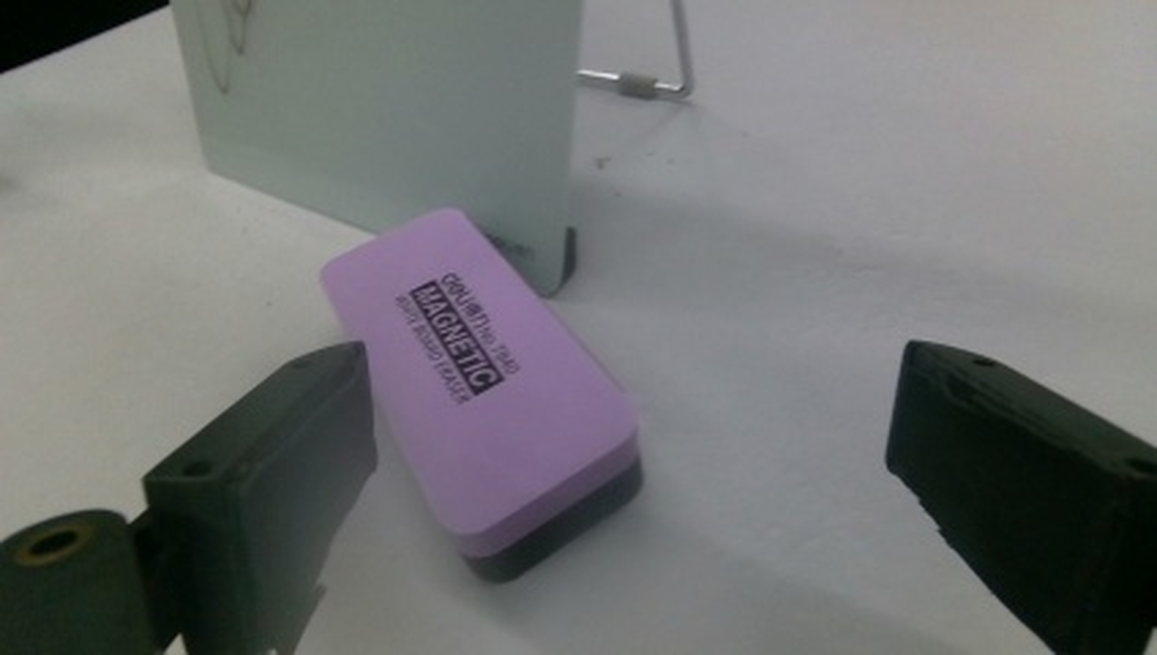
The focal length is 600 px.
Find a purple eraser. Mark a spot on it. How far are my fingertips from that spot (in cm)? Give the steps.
Where the fingertips would meet: at (624, 361), depth ≈ 11.2 cm
Purple eraser: at (487, 397), depth ≈ 14.2 cm
Ahead = object depth - fingertip depth = 14.2 - 11.2 = 3.0 cm
Right of the fingertips ≈ -3.0 cm
Down from the fingertips ≈ 1.0 cm
Straight-line distance = √(ahead² + right² + down²) = √(3.0² + (-3.0)² + 1.0²) = 4.4 cm
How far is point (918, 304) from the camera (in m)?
0.179
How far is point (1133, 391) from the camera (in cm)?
15.2
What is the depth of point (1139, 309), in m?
0.168
